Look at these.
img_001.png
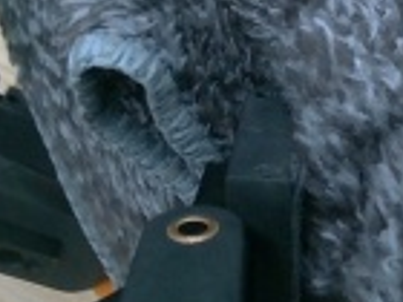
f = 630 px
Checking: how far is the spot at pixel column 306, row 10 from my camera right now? approx. 81 mm
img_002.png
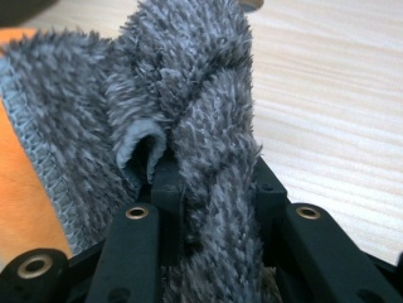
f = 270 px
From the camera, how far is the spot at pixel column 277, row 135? approx. 214 mm
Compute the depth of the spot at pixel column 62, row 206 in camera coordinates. approx. 86 mm
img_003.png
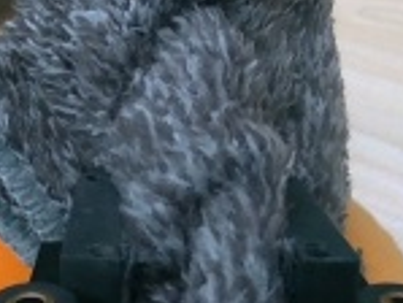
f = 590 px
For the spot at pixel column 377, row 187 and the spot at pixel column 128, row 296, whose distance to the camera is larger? the spot at pixel column 377, row 187
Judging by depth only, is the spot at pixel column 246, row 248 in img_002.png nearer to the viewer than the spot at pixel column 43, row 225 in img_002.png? yep
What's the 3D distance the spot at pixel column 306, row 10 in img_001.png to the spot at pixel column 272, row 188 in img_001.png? approx. 25 mm
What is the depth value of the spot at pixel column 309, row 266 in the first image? approx. 79 mm
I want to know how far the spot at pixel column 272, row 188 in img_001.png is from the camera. approx. 73 mm
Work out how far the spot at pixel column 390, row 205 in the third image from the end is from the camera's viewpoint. approx. 73 mm
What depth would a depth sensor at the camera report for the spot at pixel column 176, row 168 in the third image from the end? approx. 97 mm
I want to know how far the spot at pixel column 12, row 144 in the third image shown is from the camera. approx. 84 mm
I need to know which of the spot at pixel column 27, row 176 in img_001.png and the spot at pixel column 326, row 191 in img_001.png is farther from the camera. the spot at pixel column 27, row 176 in img_001.png
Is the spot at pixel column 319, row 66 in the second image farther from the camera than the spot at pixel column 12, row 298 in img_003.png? yep
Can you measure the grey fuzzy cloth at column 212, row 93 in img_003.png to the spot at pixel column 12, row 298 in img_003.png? approx. 37 mm
